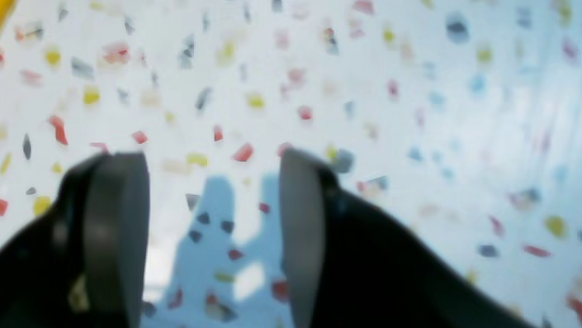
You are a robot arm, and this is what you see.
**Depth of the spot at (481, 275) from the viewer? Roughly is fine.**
approximately 29 cm

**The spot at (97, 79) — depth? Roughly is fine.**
approximately 27 cm

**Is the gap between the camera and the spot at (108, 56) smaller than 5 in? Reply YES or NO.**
NO

